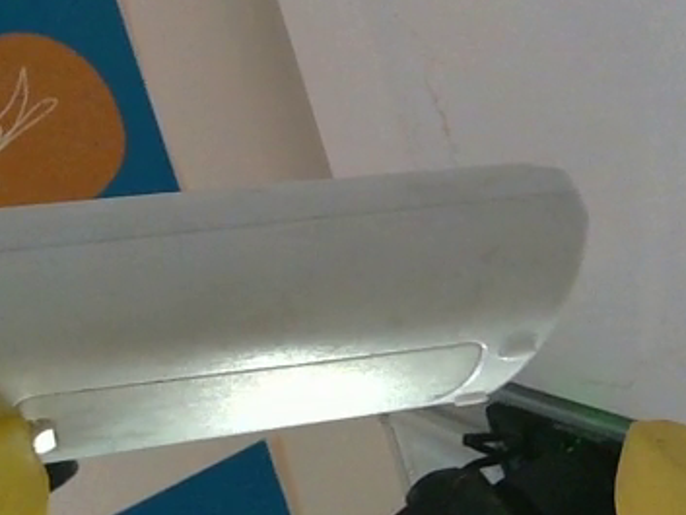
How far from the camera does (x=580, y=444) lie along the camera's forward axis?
0.517 m

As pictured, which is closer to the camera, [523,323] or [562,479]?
[523,323]

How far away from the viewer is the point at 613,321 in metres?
0.458

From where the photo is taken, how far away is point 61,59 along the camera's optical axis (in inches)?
25.65

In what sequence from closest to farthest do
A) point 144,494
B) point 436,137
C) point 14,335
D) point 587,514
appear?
point 14,335, point 587,514, point 436,137, point 144,494

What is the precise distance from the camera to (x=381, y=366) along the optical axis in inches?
4.03

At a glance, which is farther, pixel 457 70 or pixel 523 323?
pixel 457 70

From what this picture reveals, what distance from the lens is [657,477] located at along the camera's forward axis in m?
0.086

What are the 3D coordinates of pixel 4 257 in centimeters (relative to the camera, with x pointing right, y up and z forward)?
(-3.7, 0.0, 8.2)

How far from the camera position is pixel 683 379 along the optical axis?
42.7cm

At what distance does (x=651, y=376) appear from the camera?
44.7 centimetres

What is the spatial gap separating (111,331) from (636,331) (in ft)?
1.339

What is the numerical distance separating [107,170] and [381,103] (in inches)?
10.15

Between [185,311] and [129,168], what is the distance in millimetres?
627

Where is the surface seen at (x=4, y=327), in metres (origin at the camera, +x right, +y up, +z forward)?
(-0.036, -0.007, 0.082)

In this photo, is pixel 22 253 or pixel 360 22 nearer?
pixel 22 253

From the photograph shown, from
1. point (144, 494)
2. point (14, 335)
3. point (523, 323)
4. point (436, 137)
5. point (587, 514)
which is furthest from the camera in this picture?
point (144, 494)

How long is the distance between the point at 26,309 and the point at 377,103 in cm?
53.5

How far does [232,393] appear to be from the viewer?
99 mm

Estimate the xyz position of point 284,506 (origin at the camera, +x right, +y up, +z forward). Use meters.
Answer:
(-0.057, -0.240, 0.769)

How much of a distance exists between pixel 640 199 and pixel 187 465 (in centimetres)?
49.5

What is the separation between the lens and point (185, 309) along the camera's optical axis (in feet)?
0.286

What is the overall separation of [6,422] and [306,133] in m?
0.690
